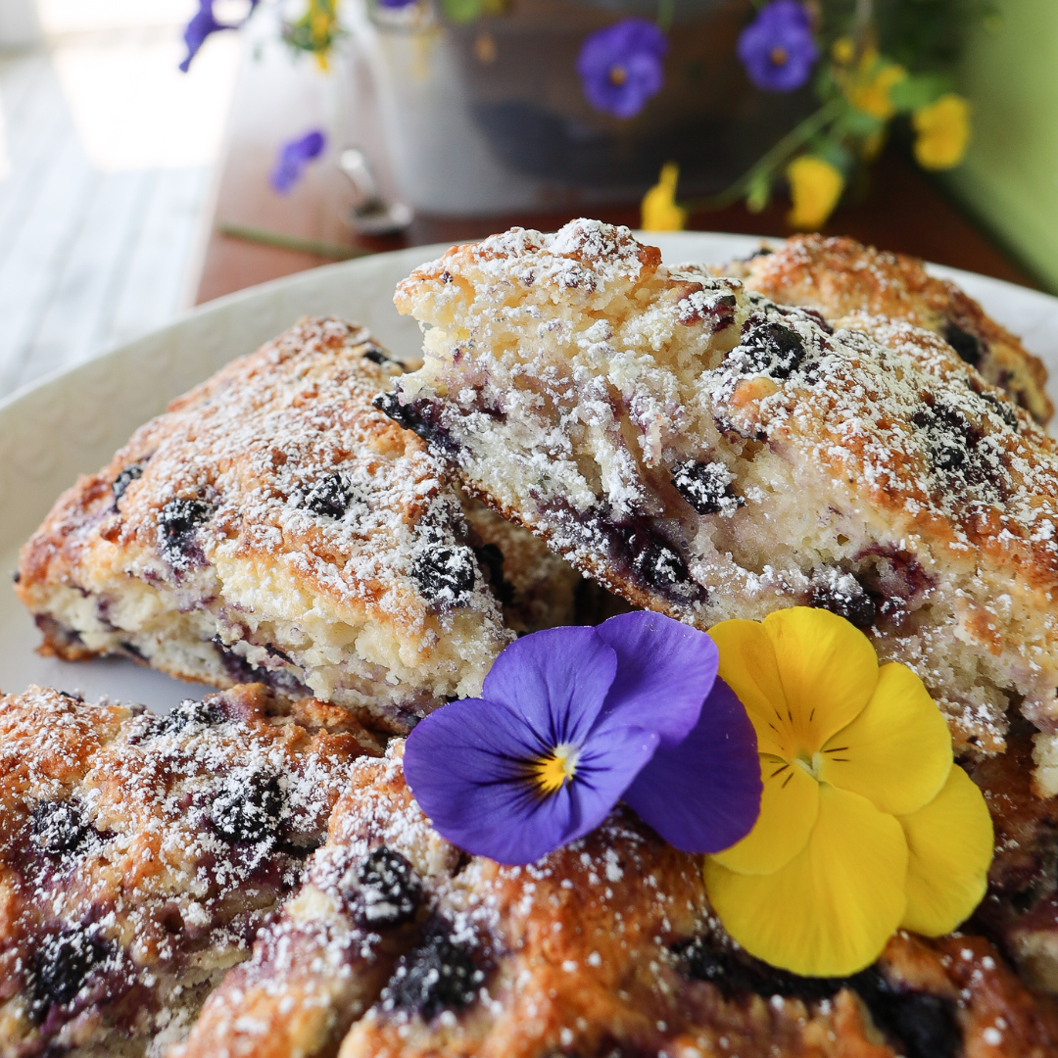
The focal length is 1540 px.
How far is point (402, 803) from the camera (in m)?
0.201
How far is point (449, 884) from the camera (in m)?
0.194
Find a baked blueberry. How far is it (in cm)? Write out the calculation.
Position in the image: (434, 976)
Endpoints: (398, 1009), (464, 947)
Size in pixels = sqrt((464 - 398)^2 + (1009 - 947)^2) = 91 px
Actual size: about 1.1 cm
Depth = focal length * actual size / size in pixels = 1540 * 1.1 / 91 = 18.6 cm
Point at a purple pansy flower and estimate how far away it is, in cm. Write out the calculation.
Position in the image: (592, 743)
Endpoints: (405, 768), (750, 724)
Size in pixels = sqrt((750 - 405)^2 + (768 - 724)^2) = 348 px
Actual size: about 4.5 cm
Depth = focal length * actual size / size in pixels = 1540 * 4.5 / 348 = 19.9 cm
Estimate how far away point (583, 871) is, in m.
0.192
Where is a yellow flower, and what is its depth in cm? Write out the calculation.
Position in the image: (844, 801)
Endpoints: (809, 610), (870, 963)
Size in pixels = sqrt((870 - 809)^2 + (963 - 610)^2) = 358 px
Actual size: about 4.6 cm
Depth = focal length * actual size / size in pixels = 1540 * 4.6 / 358 = 19.8 cm
